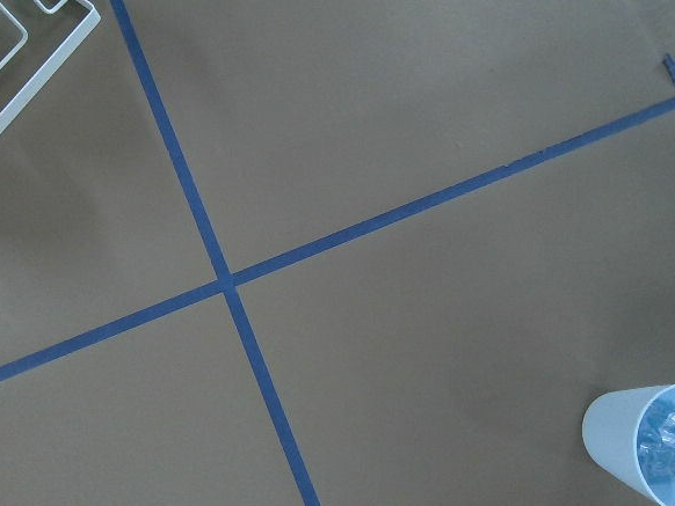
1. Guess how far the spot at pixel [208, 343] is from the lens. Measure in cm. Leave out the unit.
38.8
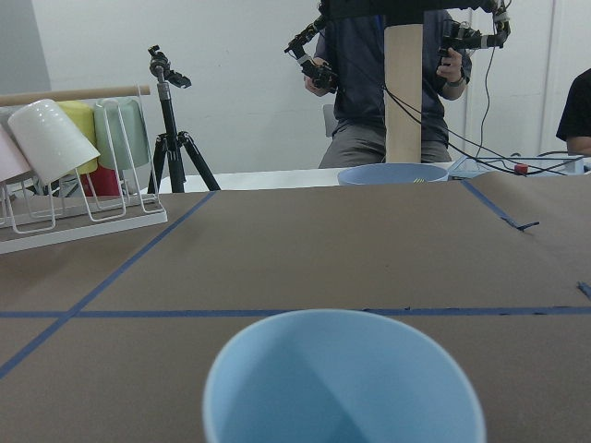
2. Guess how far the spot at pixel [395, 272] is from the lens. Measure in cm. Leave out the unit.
37.6
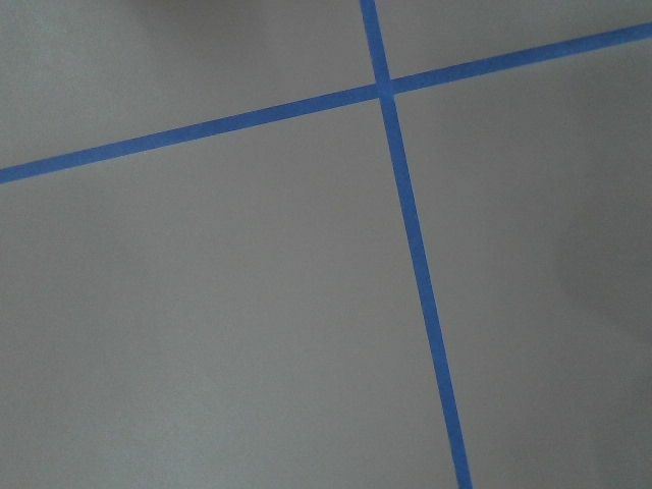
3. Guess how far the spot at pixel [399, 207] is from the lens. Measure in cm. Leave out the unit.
32.5
